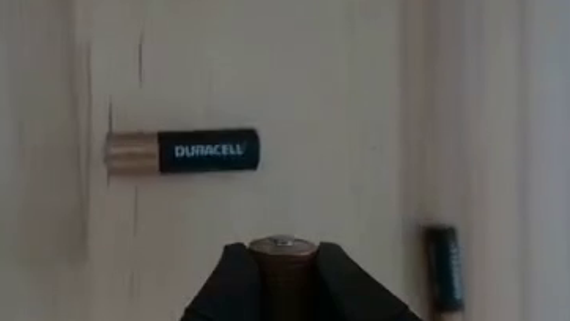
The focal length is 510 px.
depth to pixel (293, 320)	96 mm
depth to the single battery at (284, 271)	95 mm
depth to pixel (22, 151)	153 mm
